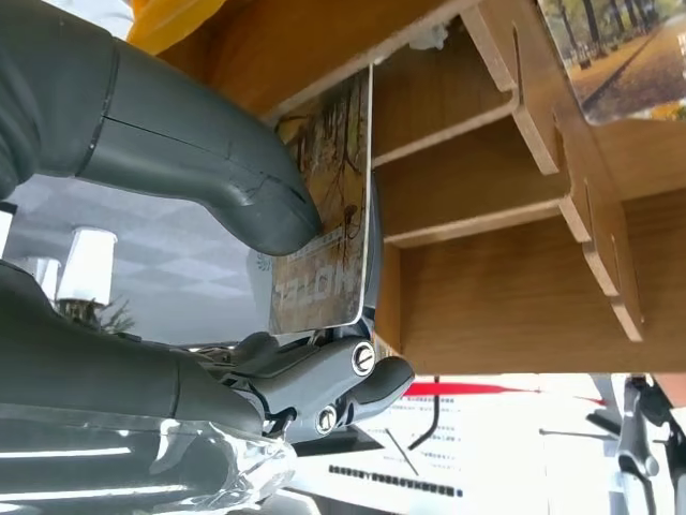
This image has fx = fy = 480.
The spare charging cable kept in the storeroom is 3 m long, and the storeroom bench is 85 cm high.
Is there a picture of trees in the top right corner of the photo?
Yes, a picture showing trees is in the top right corner.
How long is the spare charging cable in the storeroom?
The spare charging cable is 3 m long.
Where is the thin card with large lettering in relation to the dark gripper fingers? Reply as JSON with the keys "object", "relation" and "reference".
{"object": "thin card", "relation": "between", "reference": "dark gripper fingers"}
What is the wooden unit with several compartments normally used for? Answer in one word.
Storage
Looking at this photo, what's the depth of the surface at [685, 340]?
About 0.16 metres
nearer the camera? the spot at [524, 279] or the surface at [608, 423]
The spot at [524, 279]
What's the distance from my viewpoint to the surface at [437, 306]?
About 0.24 metres
